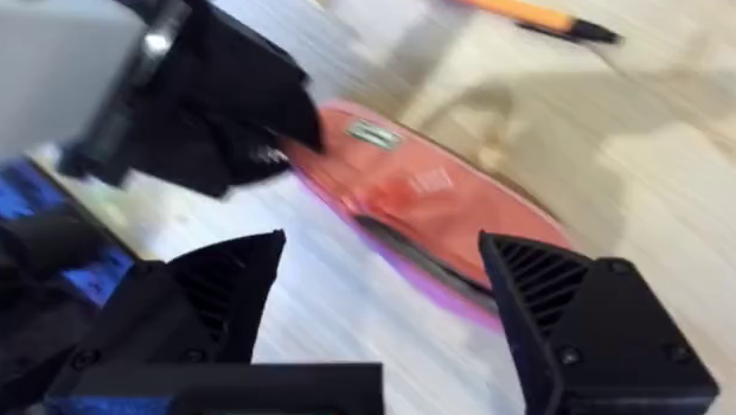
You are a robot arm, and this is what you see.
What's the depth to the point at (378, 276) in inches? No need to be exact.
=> Roughly 14 inches.
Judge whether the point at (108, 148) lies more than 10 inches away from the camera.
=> No.
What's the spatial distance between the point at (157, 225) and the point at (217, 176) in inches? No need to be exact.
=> Roughly 8 inches.
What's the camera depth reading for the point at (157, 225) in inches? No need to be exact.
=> Roughly 16 inches.
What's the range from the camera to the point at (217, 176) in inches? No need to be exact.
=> Roughly 9 inches.
